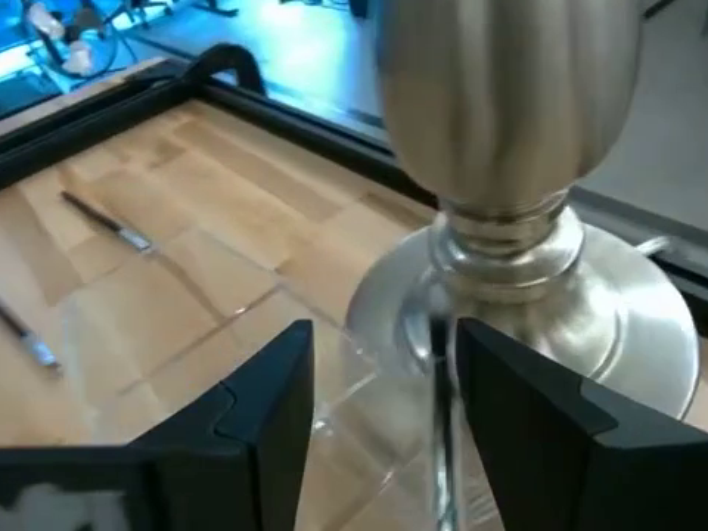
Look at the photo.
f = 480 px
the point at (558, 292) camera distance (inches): 6.0
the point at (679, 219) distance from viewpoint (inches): 55.1
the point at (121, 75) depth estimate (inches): 21.4
